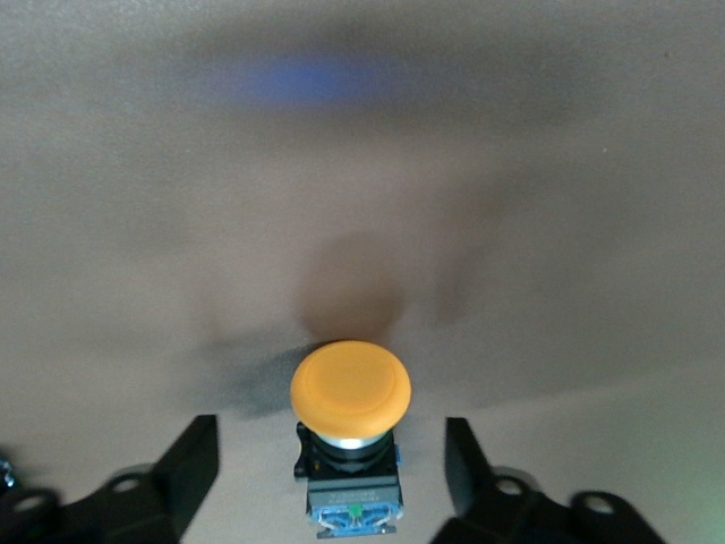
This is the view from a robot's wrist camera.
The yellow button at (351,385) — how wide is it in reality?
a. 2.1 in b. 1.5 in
b.
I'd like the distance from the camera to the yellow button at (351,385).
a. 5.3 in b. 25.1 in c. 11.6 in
a.
